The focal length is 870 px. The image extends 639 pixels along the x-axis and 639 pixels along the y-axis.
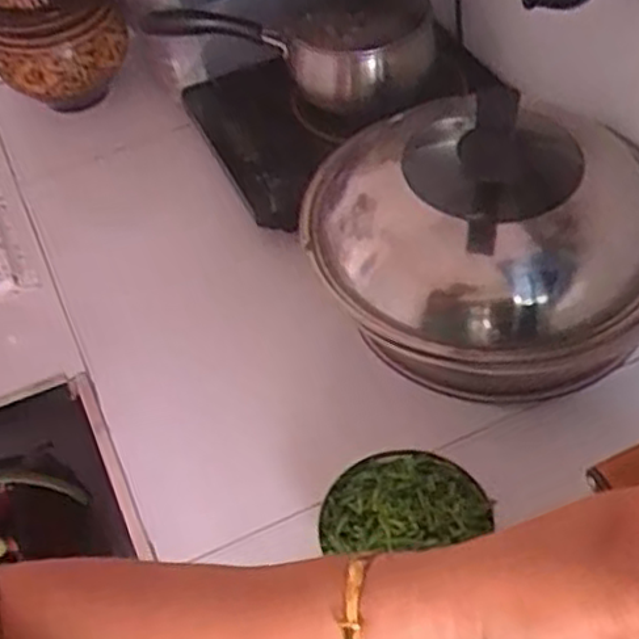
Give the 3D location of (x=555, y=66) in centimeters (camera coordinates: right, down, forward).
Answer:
(22.4, -23.9, 83.8)

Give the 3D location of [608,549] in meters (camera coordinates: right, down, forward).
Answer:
(0.100, 0.080, 0.298)

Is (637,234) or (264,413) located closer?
(637,234)

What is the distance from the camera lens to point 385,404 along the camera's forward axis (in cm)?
159.4

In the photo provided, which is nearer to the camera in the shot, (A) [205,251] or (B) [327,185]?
(B) [327,185]

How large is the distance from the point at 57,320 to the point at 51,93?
543mm

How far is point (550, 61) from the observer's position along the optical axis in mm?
836

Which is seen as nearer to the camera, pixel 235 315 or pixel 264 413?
pixel 235 315

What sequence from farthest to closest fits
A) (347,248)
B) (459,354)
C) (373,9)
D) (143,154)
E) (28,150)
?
(28,150) > (143,154) > (373,9) > (347,248) > (459,354)

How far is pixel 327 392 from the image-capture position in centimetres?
157.3

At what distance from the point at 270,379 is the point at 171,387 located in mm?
223

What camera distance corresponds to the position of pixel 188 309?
150.2 centimetres

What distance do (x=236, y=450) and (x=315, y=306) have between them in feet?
1.53

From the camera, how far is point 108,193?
1.30 meters

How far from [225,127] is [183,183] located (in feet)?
0.32

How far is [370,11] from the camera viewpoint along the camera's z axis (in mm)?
1063

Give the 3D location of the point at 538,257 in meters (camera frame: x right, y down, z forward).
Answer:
(0.188, -0.052, 0.750)

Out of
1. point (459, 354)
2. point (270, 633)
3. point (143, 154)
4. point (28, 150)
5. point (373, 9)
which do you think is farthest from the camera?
point (28, 150)

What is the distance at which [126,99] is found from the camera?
118.9 centimetres

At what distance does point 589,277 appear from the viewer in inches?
29.93

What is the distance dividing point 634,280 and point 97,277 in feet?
3.32

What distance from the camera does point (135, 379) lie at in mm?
1703

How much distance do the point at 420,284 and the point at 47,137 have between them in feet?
2.42
